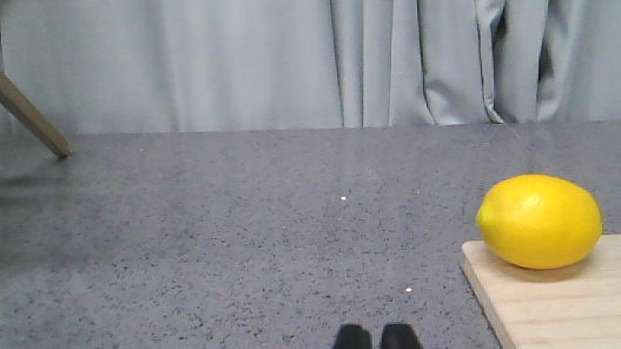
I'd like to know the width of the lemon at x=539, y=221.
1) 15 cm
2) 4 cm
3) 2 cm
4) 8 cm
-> 4
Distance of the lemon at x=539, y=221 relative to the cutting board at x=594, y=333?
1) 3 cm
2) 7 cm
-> 2
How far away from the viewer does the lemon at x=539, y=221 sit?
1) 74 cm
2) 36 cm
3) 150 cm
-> 2
